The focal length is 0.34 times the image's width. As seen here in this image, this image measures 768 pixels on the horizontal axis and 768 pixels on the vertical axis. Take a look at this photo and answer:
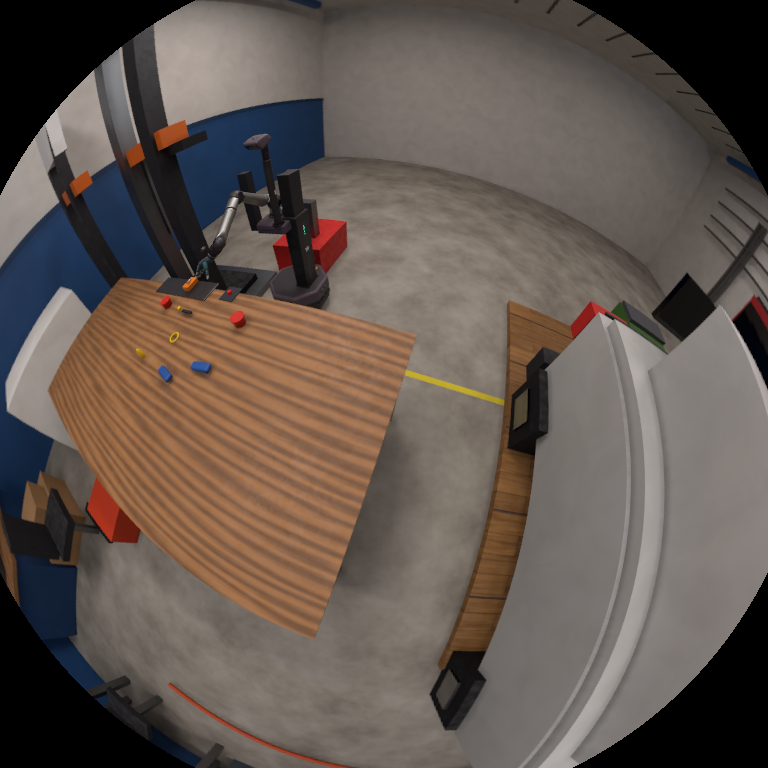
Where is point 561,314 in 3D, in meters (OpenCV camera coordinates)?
(2.103, -0.823, 2.477)

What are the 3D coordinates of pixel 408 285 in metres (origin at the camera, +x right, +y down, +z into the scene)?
(0.245, -0.984, 2.442)

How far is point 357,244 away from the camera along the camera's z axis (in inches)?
109.10

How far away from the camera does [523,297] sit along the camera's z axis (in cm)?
253.0

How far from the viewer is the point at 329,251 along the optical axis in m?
2.344

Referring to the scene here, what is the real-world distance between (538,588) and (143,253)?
17.120ft

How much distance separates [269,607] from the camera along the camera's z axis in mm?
538

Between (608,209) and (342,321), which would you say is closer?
(342,321)

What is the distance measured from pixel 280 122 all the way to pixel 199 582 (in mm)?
7379

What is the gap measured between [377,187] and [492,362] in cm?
406.4

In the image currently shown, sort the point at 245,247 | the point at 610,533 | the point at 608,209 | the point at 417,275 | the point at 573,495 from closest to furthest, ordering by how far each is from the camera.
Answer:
the point at 610,533
the point at 573,495
the point at 417,275
the point at 245,247
the point at 608,209

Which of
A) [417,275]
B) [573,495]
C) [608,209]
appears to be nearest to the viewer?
[573,495]

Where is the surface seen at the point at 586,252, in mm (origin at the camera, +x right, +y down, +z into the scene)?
(4074, -2646, 3575)

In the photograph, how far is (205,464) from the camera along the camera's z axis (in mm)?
741

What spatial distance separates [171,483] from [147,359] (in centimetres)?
69.2

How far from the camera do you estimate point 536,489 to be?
1.184 m

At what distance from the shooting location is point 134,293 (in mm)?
1172

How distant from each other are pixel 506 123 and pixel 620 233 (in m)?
4.356

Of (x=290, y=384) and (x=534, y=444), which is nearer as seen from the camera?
(x=290, y=384)

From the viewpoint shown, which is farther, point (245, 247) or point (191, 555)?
point (245, 247)

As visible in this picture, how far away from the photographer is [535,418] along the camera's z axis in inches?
53.41

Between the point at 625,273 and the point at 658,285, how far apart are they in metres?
2.437

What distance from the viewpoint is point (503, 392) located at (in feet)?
6.325
